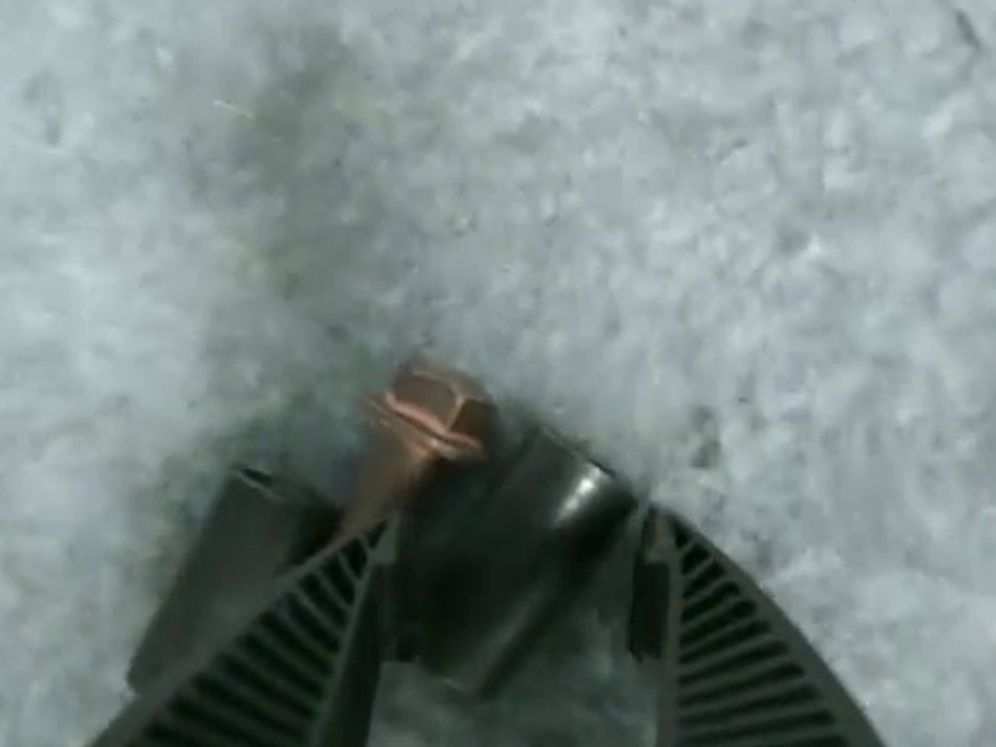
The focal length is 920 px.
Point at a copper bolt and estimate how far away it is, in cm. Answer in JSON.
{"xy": [434, 414], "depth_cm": 12.2}
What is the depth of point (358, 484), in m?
0.130
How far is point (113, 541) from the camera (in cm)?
15.3
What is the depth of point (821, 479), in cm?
12.1
